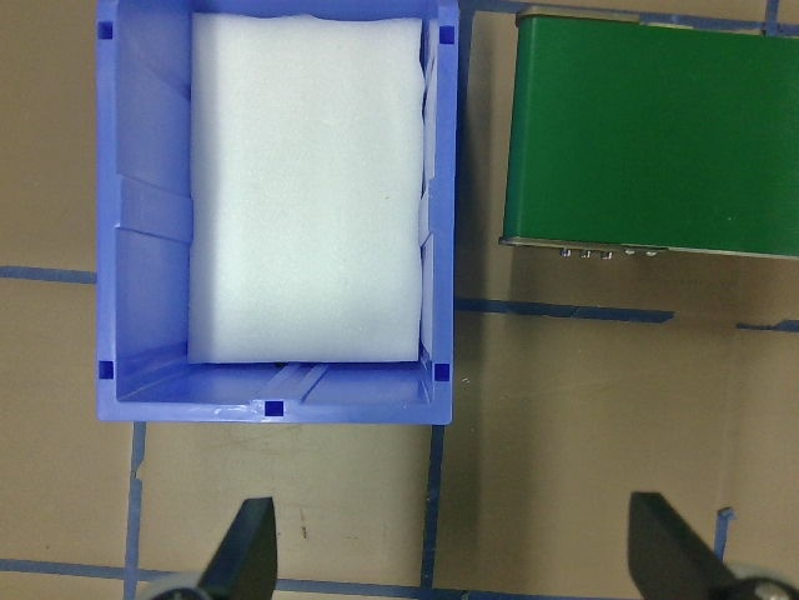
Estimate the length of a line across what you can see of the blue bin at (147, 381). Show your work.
Actual size ≈ 20.3 cm
Opposite edges: (98, 211), (453, 211)
Size in the image = 453 - 98 = 355 px
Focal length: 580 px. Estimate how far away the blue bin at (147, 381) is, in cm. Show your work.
Depth = focal length · actual size / size in the image = 580 · 20.3 / 355 = 33.2 cm
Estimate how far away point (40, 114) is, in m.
0.46
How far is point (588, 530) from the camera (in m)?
0.47
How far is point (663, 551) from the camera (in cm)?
12.2
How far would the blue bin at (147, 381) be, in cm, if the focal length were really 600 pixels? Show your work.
Depth = focal length · actual size / size in the image = 600 · 20.3 / 355 = 34.3 cm
